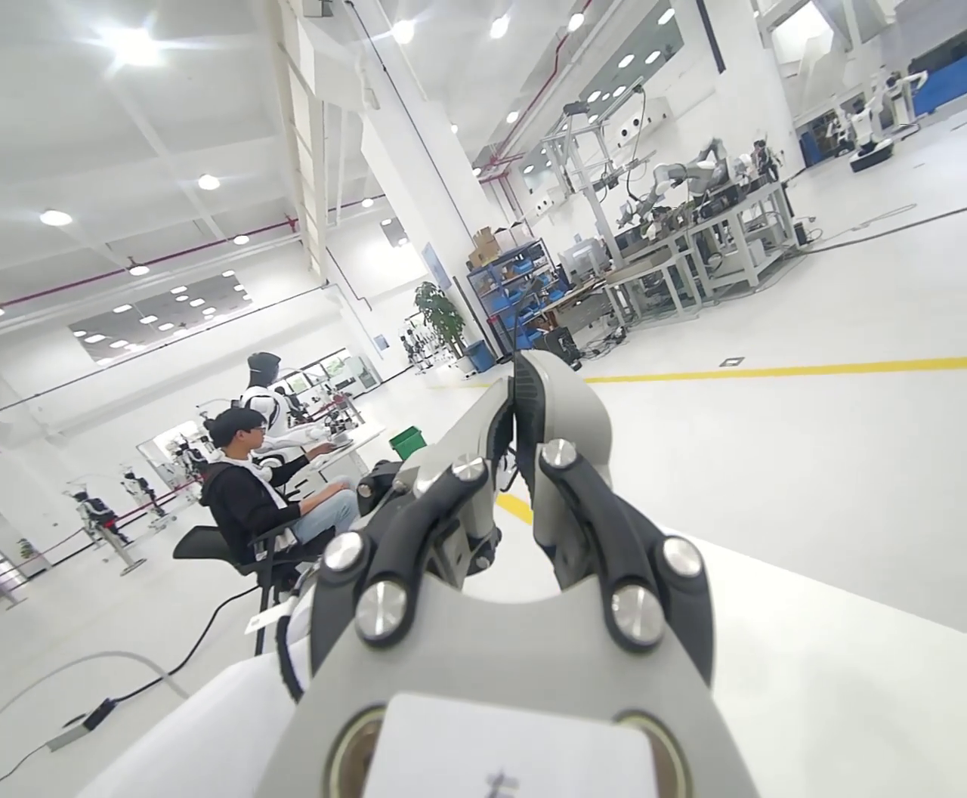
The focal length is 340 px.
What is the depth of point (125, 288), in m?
5.047
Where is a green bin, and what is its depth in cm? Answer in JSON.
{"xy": [408, 441], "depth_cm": 251.8}
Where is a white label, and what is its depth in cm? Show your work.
Position in the image: (438, 746)
Edge pixels: (378, 745), (649, 745)
Size in pixels = 649 - 378 = 271 px
Actual size: about 3.5 cm
Distance from the camera = focal length * actual size / size in pixels = 340 * 3.5 / 271 = 4.4 cm
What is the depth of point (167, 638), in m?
2.310
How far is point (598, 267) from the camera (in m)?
4.197
